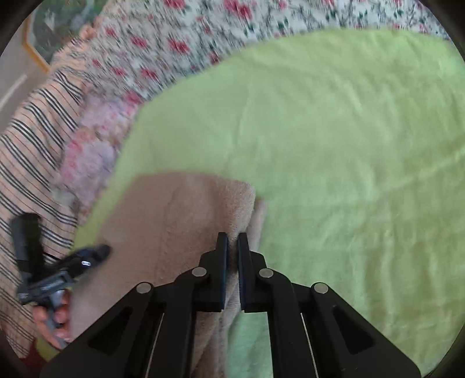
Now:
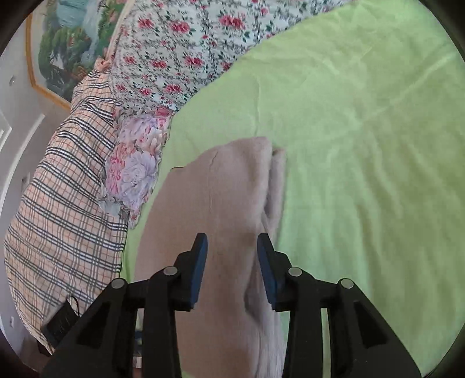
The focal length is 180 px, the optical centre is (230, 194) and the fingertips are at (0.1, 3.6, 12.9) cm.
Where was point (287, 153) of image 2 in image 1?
[269, 207]
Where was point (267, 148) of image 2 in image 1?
[248, 203]
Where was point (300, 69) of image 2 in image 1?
[311, 89]
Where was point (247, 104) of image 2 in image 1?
[228, 117]
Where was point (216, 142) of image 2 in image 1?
[181, 156]
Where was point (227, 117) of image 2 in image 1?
[201, 127]
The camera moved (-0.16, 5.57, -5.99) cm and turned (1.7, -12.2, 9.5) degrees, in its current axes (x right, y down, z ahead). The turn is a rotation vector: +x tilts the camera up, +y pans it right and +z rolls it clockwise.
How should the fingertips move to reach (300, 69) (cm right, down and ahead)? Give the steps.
Match in image 1: (311, 89)
Lens distortion: too large to triangulate
Depth ≈ 21.0 cm
Right of the camera ≈ 10.7 cm
Down from the camera ≈ -19.2 cm
From the fingertips = (right, down, depth) - fingertips = (10.7, -19.2, 21.0) - (0.1, 3.6, 12.9) = (10.6, -22.8, 8.1) cm
Between the fingers? no
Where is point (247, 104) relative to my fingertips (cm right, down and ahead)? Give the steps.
Match in image 1: (228, 117)
Lens distortion: too large to triangulate
Depth ≈ 28.4 cm
Right of the camera ≈ 2.9 cm
Down from the camera ≈ -15.6 cm
From the fingertips = (right, down, depth) - fingertips = (2.9, -15.6, 28.4) - (0.1, 3.6, 12.9) = (2.8, -19.2, 15.5) cm
Between the fingers? no
